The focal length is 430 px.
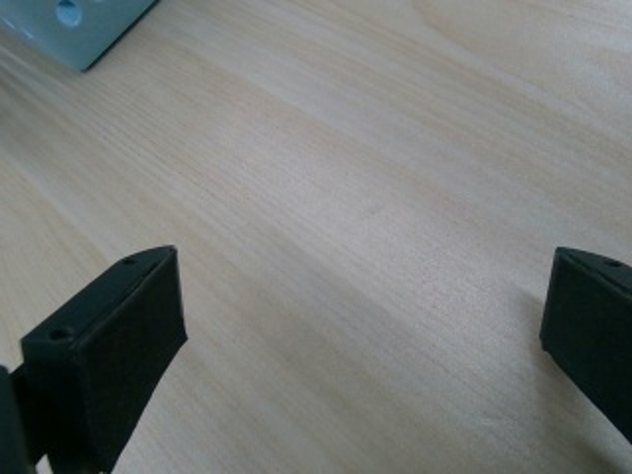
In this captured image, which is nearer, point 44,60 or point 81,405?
point 81,405

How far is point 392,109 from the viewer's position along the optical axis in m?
0.141

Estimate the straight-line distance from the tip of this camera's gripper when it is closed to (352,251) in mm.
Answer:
13

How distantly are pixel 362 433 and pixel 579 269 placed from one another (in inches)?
2.48

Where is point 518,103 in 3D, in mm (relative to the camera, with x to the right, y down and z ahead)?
(63, -41, 132)

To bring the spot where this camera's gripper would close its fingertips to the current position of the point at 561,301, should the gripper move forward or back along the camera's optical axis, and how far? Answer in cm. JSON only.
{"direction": "back", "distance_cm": 3.1}

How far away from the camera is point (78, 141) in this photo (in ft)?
0.557

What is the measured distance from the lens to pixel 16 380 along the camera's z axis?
62 mm

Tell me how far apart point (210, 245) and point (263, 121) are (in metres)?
0.049

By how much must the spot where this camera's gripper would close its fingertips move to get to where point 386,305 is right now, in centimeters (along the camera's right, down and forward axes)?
(0.9, 1.2, 0.4)

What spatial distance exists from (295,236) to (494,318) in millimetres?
60

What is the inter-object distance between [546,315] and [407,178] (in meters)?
0.056

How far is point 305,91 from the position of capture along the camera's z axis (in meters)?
0.153

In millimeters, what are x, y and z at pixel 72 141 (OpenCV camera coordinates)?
(-97, -38, 170)

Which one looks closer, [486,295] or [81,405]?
[81,405]

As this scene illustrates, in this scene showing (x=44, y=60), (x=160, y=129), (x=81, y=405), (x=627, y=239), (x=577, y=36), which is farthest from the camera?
(x=44, y=60)

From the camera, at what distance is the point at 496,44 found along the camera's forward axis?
14.2cm

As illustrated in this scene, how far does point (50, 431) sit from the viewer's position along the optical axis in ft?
0.202

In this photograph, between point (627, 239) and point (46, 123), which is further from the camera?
point (46, 123)

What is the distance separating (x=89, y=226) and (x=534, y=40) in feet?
0.537

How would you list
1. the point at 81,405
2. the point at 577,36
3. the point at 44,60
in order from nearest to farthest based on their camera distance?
1. the point at 81,405
2. the point at 577,36
3. the point at 44,60

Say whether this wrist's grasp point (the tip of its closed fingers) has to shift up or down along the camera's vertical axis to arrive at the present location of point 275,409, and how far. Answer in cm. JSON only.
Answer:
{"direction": "down", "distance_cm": 3.9}

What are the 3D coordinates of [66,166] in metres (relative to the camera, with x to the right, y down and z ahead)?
(-0.096, -0.027, 0.166)

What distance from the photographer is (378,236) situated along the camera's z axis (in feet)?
0.410

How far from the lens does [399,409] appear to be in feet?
0.346

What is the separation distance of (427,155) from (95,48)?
146 mm

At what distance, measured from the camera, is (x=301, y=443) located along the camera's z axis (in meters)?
0.108
